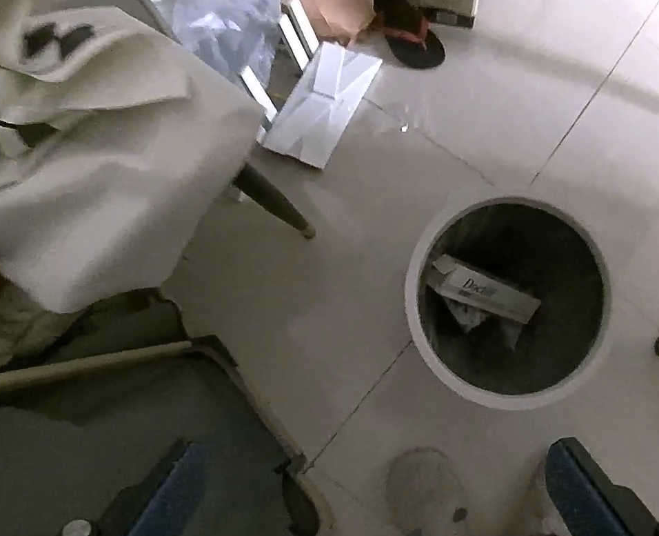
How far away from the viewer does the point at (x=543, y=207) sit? around 43.9 cm
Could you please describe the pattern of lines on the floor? The floor has thin dark straight lines running between large, smooth tiles.
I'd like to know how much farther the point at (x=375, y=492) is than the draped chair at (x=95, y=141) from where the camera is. around 36.3 cm
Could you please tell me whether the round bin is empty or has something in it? The bin has a few items in it, including a small box, but is mostly empty.
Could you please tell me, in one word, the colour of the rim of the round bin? White
